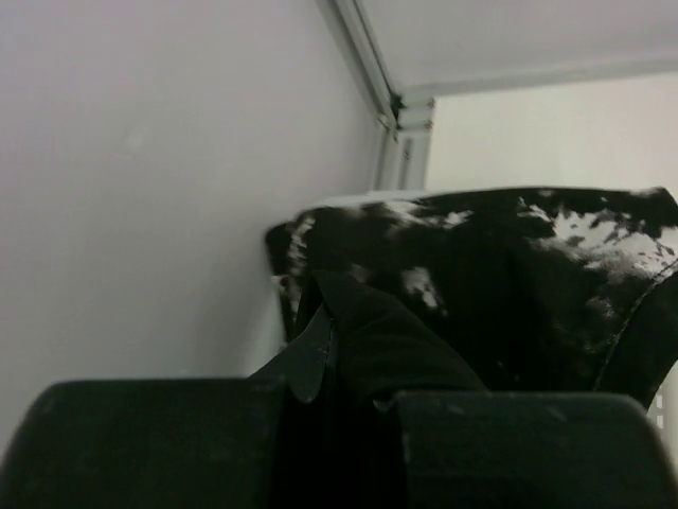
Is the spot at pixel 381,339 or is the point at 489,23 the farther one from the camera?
the point at 489,23

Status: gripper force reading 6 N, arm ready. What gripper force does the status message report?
The status message reports a gripper force of 6 N.

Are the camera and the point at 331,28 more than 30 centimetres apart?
yes

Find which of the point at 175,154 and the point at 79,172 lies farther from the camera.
the point at 175,154

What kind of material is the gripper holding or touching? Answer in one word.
Fabric

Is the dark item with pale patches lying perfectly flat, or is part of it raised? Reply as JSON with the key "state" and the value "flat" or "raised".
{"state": "raised"}

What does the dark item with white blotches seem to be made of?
It seems to be made of cloth.

